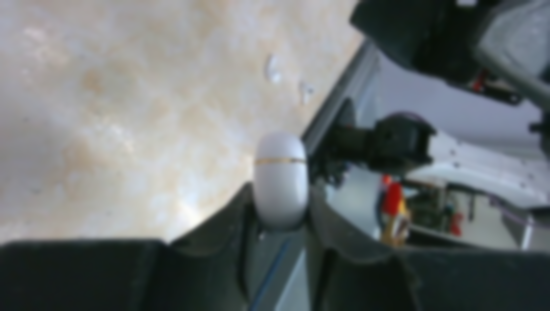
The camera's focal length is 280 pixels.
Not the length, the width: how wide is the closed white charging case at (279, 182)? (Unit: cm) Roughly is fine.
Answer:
That'd be about 2 centimeters.
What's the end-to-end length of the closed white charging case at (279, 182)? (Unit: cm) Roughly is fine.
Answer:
4 centimeters or so.
